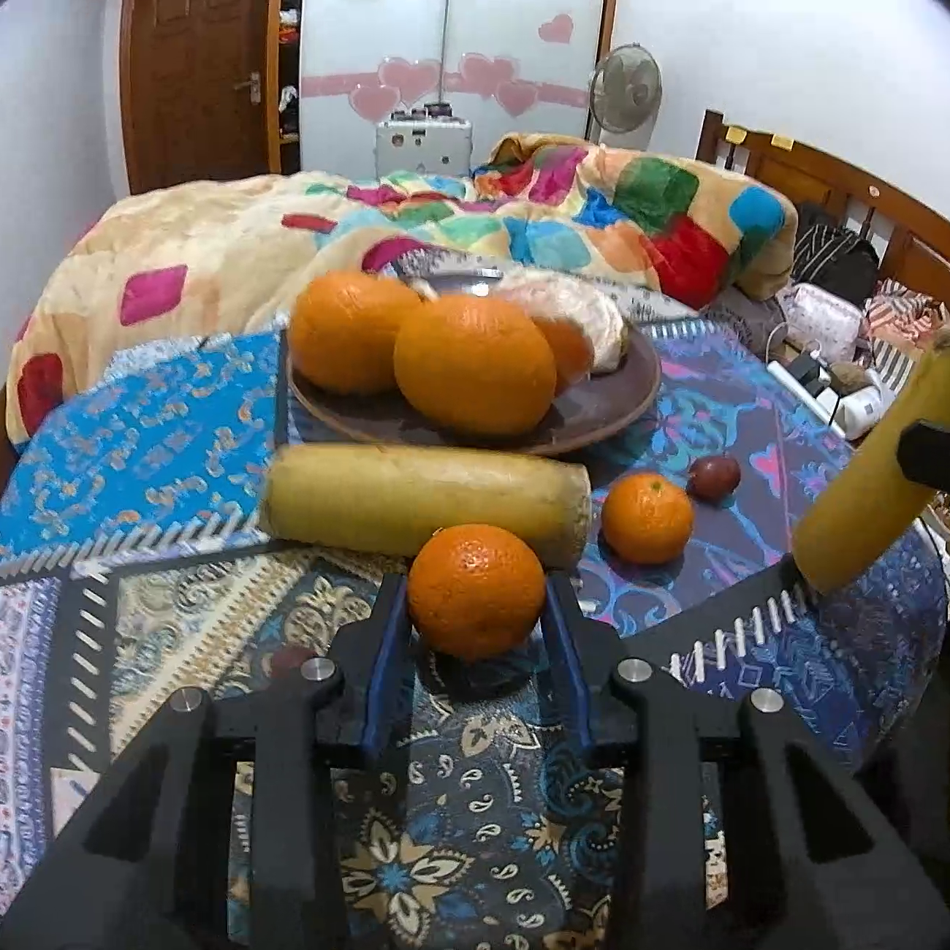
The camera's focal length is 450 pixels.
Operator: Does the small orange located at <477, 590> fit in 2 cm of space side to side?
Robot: No.
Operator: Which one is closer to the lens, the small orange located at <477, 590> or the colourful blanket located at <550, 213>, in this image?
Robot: The small orange.
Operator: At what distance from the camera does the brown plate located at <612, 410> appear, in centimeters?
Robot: 19.8 cm.
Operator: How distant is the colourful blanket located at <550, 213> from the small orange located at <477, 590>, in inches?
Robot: 27.4 in.
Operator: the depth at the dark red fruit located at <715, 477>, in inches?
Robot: 6.8 in.
